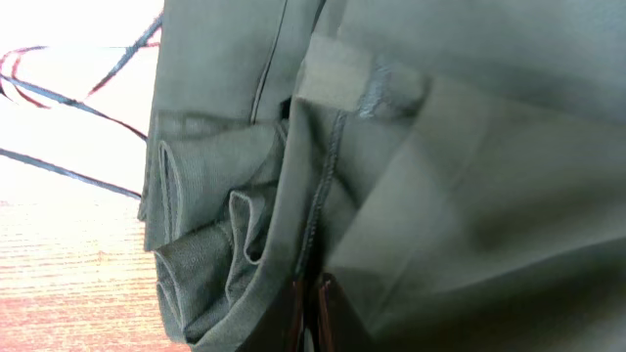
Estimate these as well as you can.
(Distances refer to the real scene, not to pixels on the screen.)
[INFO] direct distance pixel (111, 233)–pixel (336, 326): 14.5 centimetres
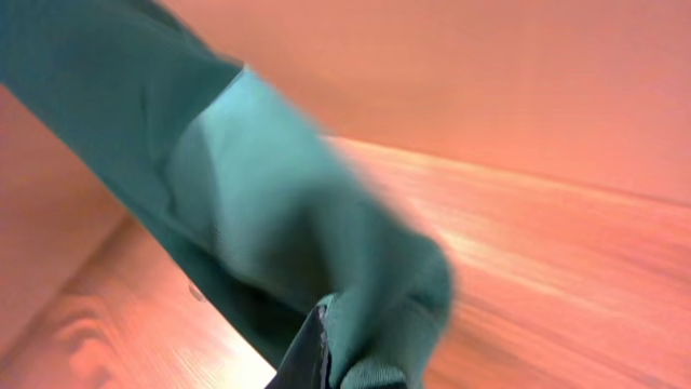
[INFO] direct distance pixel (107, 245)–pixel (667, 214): 107.9 centimetres
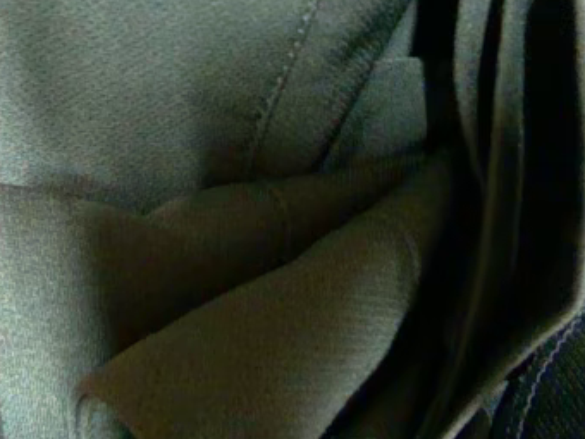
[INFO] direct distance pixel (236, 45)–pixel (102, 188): 2.9 centimetres
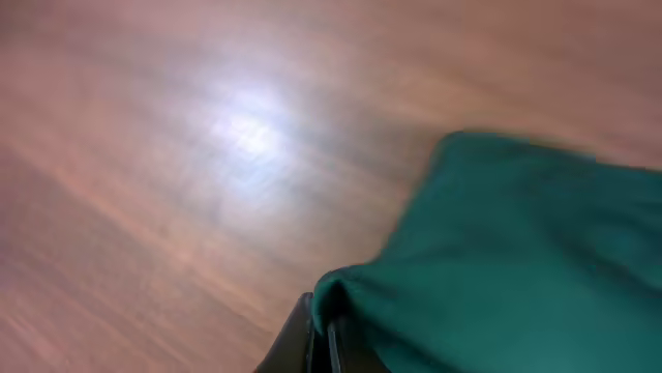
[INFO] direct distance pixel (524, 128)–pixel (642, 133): 7.4 centimetres
